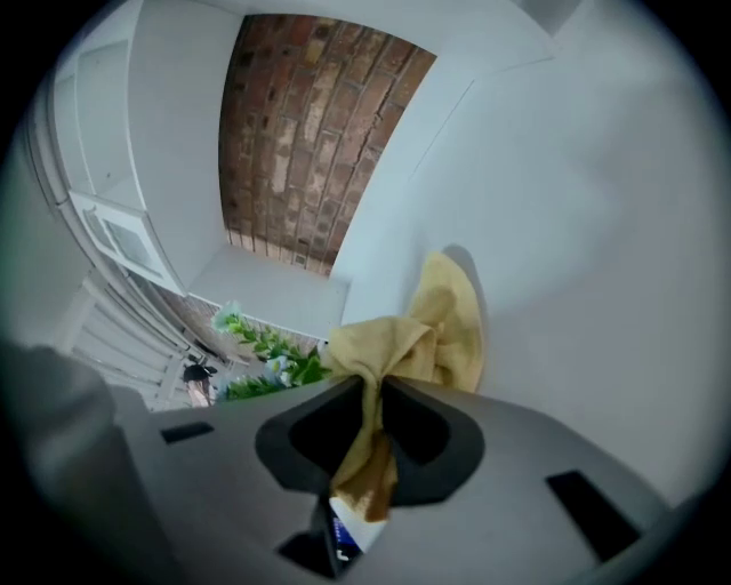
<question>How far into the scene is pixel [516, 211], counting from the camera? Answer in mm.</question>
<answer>I'd estimate 93 mm.</answer>
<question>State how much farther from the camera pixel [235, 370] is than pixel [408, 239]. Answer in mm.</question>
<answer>I'd say 2005 mm.</answer>
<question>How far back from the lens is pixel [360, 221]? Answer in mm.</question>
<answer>Estimated at 449 mm.</answer>
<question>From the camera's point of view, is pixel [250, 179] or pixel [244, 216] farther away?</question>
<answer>My answer is pixel [244, 216].</answer>
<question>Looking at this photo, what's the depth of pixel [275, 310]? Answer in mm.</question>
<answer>Roughly 489 mm.</answer>
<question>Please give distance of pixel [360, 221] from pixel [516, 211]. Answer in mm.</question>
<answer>The distance is about 402 mm.</answer>
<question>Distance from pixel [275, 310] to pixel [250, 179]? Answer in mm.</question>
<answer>Estimated: 420 mm.</answer>
